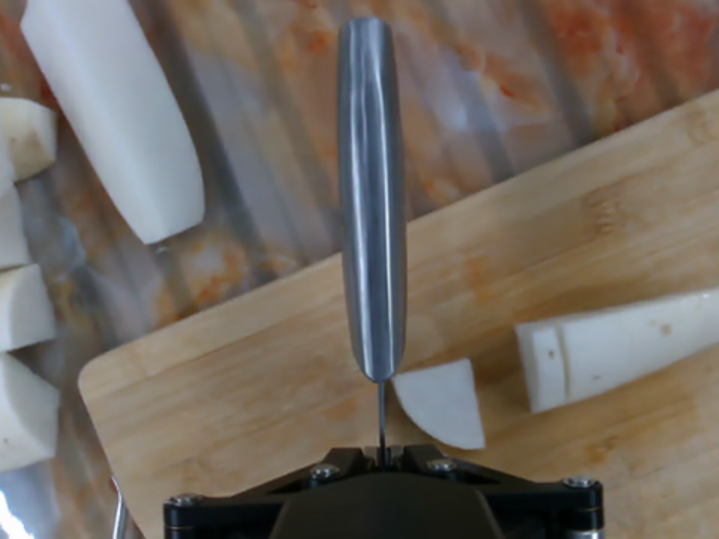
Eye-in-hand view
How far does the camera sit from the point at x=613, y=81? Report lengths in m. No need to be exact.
approximately 0.31 metres
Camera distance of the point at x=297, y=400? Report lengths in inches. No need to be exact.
approximately 12 inches
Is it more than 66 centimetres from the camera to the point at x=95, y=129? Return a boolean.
false
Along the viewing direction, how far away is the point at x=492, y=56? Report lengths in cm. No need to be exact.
approximately 32 centimetres
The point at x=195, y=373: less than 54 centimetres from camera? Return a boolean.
true
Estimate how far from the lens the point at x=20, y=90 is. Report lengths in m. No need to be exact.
approximately 0.35 metres
